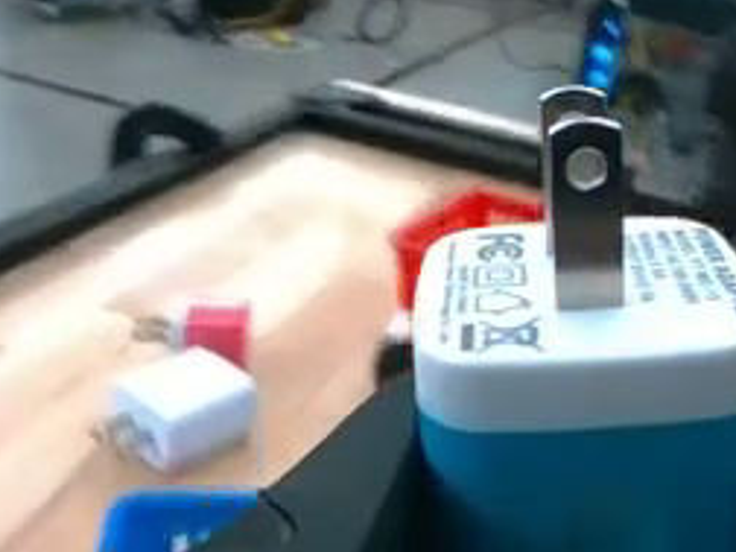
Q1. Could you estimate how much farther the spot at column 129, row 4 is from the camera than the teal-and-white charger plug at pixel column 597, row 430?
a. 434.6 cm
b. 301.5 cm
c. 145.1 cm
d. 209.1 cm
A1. a

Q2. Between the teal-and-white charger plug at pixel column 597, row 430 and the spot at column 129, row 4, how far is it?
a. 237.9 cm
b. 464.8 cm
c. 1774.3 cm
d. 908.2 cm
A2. b

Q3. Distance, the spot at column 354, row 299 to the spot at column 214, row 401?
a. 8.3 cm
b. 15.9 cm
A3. b

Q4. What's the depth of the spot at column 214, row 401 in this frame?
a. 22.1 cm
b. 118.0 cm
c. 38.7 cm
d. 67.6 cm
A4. c

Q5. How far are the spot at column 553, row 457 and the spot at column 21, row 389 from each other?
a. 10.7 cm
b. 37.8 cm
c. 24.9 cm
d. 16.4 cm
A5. b

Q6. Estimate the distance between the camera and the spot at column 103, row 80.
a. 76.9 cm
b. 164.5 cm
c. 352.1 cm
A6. c

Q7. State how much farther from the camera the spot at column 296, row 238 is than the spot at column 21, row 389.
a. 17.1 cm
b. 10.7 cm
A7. a

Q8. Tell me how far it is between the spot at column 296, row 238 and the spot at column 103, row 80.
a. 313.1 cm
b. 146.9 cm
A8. a

